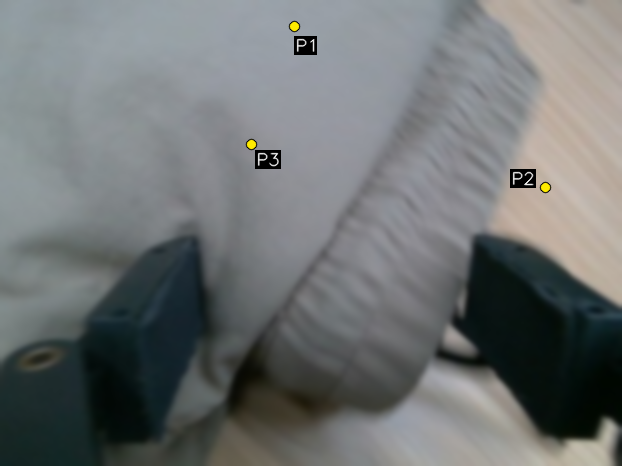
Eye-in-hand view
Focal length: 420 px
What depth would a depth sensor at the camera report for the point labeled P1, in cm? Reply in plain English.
The camera sees the point labeled P1 at a depth of 16.6cm.
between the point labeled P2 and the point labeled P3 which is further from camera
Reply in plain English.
Of the point labeled P2 and the point labeled P3, the more distant from the viewpoint is the point labeled P2.
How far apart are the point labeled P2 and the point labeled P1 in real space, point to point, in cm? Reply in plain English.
The direct distance between the point labeled P2 and the point labeled P1 works out to 15.0cm.
